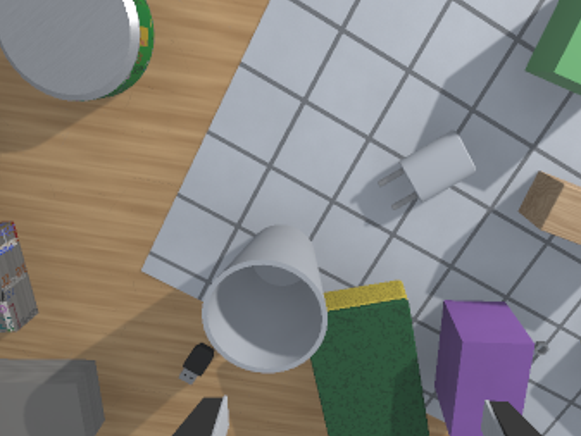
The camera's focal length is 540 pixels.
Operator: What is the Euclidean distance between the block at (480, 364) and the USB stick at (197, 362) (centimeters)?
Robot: 21.0
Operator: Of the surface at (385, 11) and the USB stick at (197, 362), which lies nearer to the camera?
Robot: surface at (385, 11)
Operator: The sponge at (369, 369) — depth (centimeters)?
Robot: 36.7
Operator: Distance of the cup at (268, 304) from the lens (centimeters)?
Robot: 36.8
